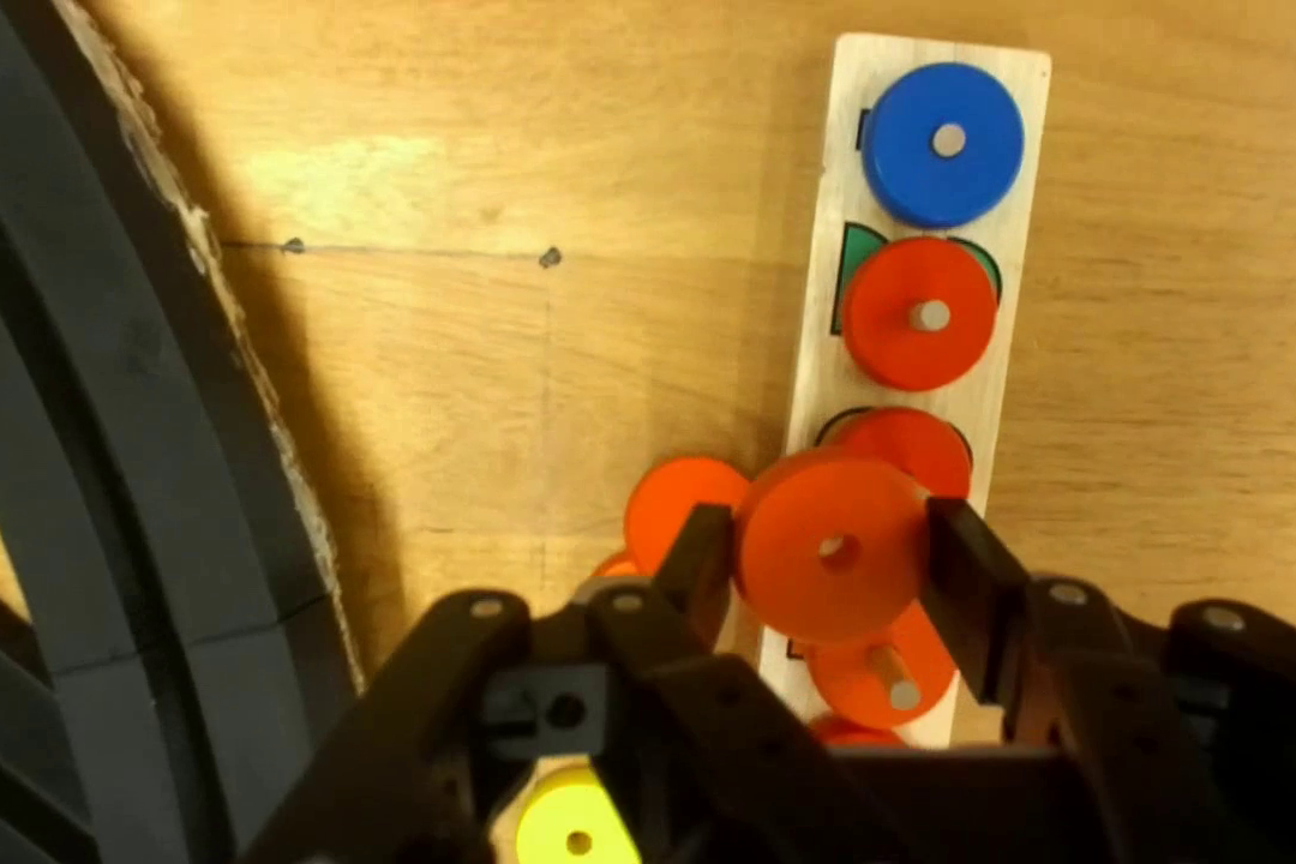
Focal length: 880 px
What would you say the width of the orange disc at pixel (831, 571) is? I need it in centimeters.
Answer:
3.4
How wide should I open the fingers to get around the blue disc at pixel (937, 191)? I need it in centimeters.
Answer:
3.8
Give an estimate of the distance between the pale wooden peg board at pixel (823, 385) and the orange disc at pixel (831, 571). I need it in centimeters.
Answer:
7.7
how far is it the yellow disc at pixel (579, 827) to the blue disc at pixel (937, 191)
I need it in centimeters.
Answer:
19.1
